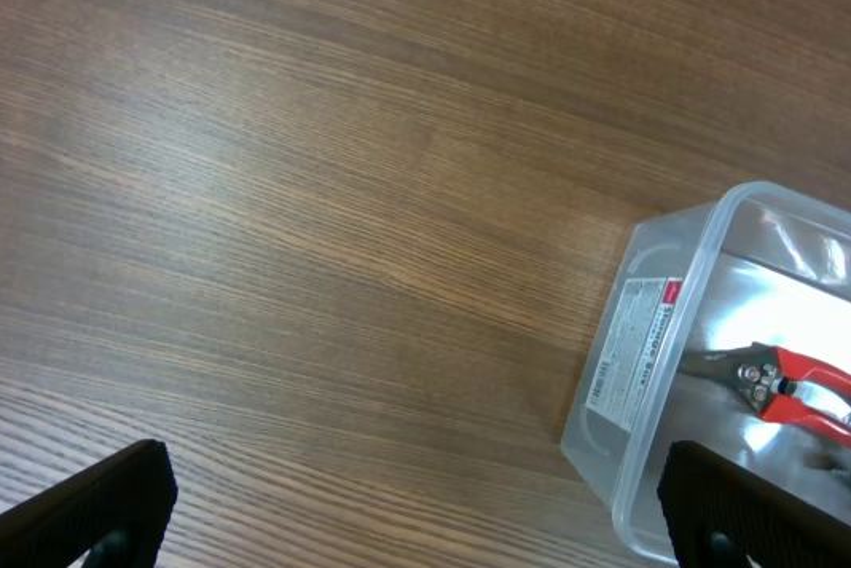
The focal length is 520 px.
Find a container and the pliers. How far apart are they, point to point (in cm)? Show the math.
Container: at (762, 267), depth ~ 35.0 cm
Pliers: at (759, 369), depth ~ 34.2 cm
Gap across the image ~ 6.9 cm
Depth gap = 35.0 - 34.2 = 0.8 cm
Distance = sqrt(gap across the image**2 + depth gap**2) = sqrt(6.9**2 + 0.8**2) = 6.9 cm
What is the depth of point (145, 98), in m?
0.297
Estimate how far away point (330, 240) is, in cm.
31.3
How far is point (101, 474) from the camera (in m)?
0.077
